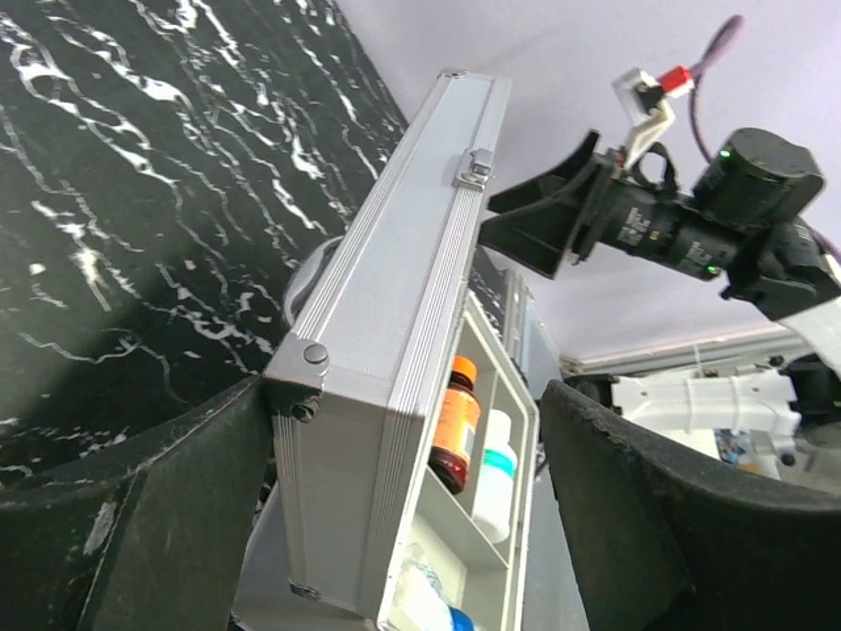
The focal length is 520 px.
Determine whether the white bottle at (x=497, y=472) is within 20 in of the end-effector fingertips. Reply YES or NO.
Answer:
YES
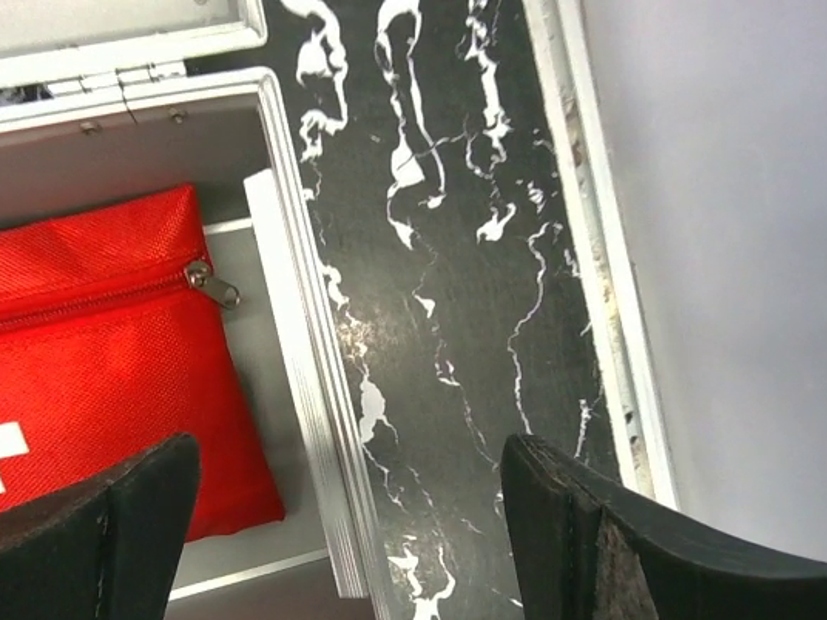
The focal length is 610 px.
Determine whether the red first-aid pouch at (x=57, y=346) is within 7 in of the end-effector fingertips. Reply YES or NO.
Answer:
YES
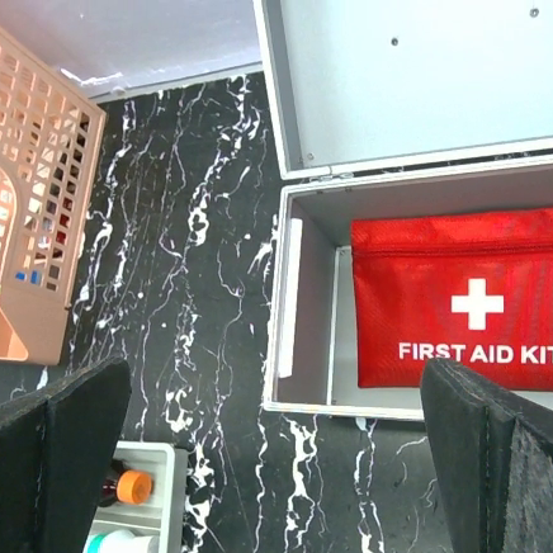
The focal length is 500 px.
Determine whether the orange cap at (x=136, y=485) is within 9 in of the end-effector fingertips. Reply YES or NO.
Answer:
NO
